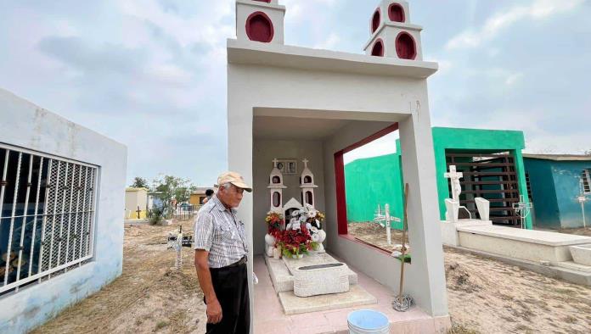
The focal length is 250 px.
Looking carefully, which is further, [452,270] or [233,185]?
[452,270]

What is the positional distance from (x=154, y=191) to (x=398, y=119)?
1833cm

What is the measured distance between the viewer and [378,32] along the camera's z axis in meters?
3.63

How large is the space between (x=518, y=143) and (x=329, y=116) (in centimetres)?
1084

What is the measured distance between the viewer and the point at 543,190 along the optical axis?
10828 millimetres

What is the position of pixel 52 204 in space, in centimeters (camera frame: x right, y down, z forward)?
(-373, 58, 381)

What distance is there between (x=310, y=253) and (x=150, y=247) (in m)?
6.38

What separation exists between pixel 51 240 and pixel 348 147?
5.13 meters

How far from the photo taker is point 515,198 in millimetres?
9797

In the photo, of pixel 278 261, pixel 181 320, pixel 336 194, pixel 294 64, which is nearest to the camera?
pixel 294 64

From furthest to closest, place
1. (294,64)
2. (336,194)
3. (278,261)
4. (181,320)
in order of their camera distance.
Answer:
(336,194) > (278,261) > (181,320) > (294,64)

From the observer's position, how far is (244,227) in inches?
95.5

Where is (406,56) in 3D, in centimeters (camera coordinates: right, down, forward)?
(157, -157, 351)

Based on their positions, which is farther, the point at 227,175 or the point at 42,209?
the point at 42,209

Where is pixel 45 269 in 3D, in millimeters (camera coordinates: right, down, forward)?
(-3622, 1494, 3600)

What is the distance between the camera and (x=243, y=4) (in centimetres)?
302

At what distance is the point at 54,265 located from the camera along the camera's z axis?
376 centimetres

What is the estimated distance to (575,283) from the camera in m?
4.50

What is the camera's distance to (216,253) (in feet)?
6.68

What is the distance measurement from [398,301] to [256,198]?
378cm

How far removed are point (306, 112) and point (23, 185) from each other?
4239mm

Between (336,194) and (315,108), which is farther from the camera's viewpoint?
(336,194)

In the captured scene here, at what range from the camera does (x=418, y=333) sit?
283cm
